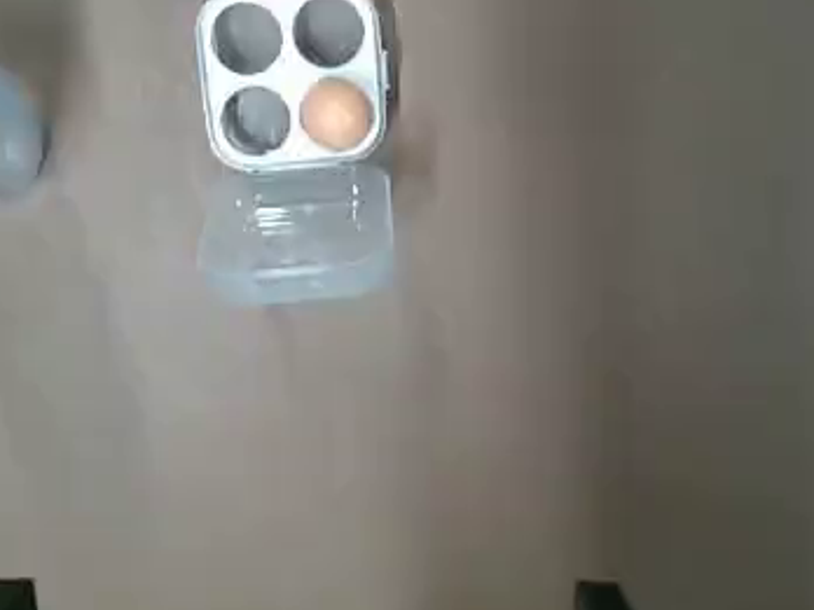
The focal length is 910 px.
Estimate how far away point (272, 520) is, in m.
0.64
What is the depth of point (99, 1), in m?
0.54
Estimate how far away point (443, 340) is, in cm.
59.9
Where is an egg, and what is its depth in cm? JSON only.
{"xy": [337, 118], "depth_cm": 51.2}
